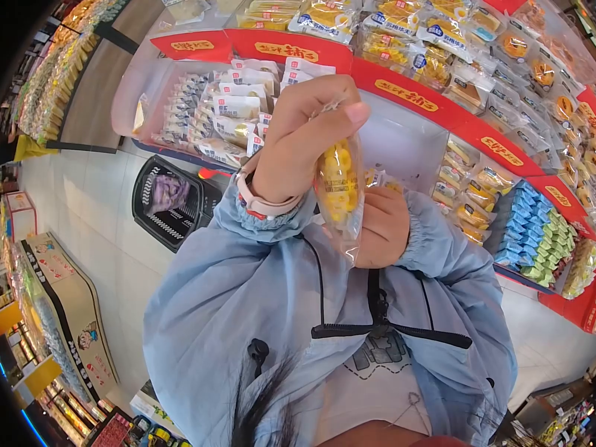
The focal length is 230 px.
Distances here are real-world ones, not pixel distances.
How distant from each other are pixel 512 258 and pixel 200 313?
76.6 centimetres

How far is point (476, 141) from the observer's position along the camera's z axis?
424 millimetres

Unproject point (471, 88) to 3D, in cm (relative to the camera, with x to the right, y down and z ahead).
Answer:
(31.7, -26.9, 28.6)

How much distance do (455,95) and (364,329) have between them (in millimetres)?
445

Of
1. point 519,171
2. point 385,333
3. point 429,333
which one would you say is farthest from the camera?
point 519,171

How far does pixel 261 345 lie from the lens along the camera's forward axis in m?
0.142

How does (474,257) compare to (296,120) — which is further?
(474,257)

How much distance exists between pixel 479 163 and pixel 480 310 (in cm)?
45.6

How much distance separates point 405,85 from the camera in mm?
384

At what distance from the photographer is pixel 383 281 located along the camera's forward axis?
235mm

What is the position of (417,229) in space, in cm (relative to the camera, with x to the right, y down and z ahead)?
(12.9, 0.5, 22.6)

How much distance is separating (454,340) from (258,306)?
0.158 meters

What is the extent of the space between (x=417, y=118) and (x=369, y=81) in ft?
0.752

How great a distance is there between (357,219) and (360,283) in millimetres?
95

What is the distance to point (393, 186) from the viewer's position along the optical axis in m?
0.586

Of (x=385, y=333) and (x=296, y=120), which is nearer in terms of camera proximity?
(x=296, y=120)

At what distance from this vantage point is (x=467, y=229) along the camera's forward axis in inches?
21.31

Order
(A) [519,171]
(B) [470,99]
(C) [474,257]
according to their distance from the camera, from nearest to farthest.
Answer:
(C) [474,257]
(B) [470,99]
(A) [519,171]

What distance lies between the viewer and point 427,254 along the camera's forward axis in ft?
0.736

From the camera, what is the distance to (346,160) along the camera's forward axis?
14.6 centimetres

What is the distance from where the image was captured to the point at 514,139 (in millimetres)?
322

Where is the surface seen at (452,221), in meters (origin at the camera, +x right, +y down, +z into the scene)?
(0.437, -0.010, 0.548)

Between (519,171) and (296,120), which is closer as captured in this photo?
(296,120)
